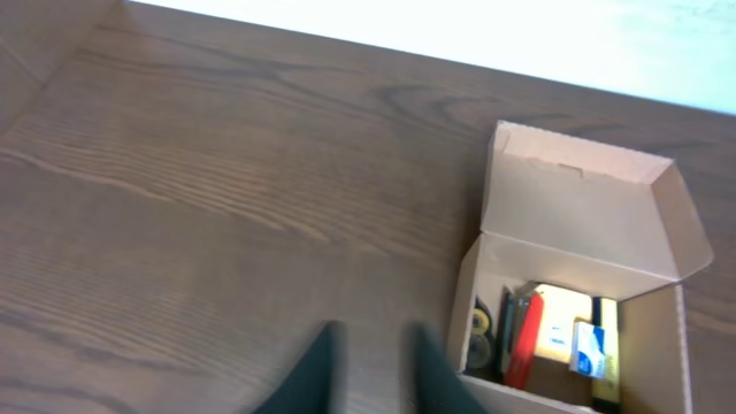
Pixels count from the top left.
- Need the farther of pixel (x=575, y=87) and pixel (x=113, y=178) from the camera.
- pixel (x=575, y=87)
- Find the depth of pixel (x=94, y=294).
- roughly 0.442 m
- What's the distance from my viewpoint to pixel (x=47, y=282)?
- roughly 0.448 m
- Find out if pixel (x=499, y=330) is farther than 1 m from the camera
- no
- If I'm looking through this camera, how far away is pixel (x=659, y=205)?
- roughly 0.410 m
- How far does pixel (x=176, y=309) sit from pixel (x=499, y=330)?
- roughly 0.377 m
